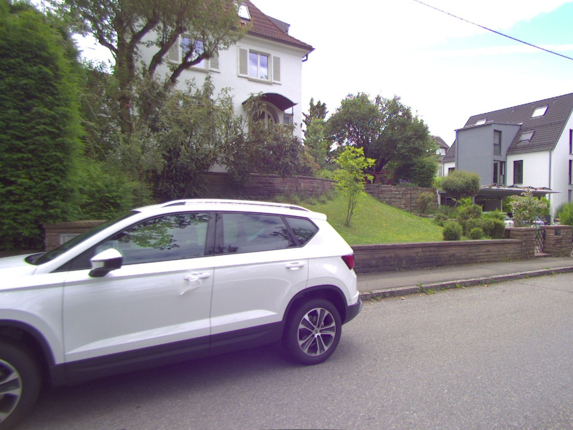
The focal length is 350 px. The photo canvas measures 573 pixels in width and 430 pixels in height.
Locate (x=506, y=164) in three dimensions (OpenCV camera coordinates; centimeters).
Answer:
(2267, -505, 3531)

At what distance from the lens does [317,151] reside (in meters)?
31.2

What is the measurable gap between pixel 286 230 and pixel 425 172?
15.4 meters

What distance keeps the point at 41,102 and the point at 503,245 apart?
1225cm

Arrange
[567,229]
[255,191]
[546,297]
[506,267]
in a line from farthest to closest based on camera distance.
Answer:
1. [567,229]
2. [255,191]
3. [506,267]
4. [546,297]

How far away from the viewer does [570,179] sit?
34.4 metres

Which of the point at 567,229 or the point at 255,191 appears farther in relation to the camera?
the point at 567,229

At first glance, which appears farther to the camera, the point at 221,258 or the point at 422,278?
the point at 422,278

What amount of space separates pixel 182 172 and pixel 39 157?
502 centimetres

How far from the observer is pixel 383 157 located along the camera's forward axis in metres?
19.6

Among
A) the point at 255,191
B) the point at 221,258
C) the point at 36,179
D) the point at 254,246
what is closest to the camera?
the point at 221,258

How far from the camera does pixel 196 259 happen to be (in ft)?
10.0

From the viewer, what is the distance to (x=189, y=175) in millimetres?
10208

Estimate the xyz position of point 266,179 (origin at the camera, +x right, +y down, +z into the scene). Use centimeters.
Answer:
(-66, -119, 1234)

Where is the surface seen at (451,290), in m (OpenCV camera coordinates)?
(3.36, 1.47, 7.00)

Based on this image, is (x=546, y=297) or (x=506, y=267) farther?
(x=506, y=267)

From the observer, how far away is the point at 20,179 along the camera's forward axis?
5266mm

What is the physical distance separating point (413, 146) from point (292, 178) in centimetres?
796

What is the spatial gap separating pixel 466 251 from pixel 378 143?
9368 millimetres

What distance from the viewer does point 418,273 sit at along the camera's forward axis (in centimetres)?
794

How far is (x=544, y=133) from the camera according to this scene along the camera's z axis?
1284 inches

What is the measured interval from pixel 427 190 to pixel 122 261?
16637 millimetres

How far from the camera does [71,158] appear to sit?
18.7 feet
